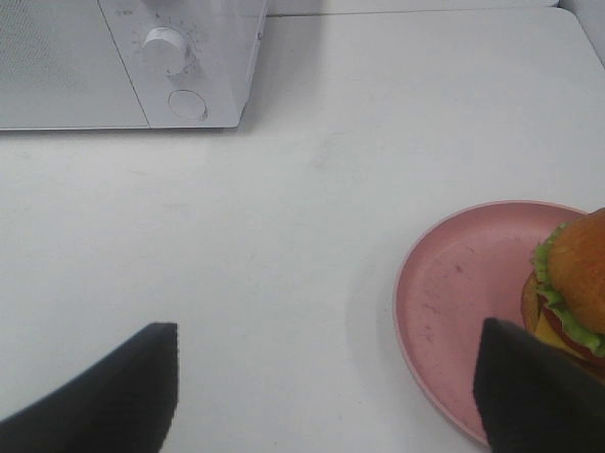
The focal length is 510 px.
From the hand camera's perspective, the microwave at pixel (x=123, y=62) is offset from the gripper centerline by 4 cm up.
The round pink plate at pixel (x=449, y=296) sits 28 cm from the gripper's fingertips.
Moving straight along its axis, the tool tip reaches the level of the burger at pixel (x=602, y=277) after 14 cm.
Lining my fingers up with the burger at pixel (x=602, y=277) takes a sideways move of 15 cm to the right.
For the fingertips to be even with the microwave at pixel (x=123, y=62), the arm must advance 39 cm.
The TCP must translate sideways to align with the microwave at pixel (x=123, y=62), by 18 cm to the left.
